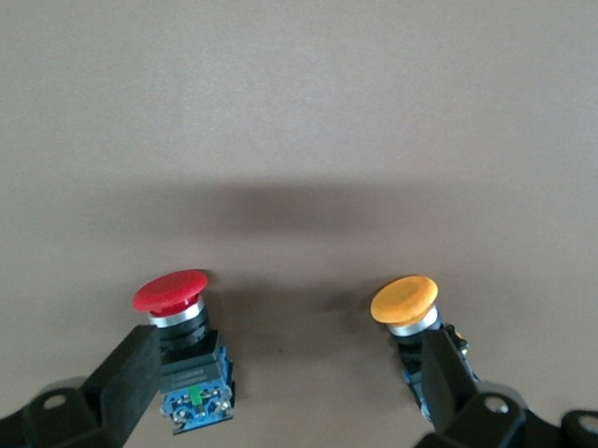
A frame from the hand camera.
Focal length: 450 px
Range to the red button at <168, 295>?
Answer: 23.0 centimeters
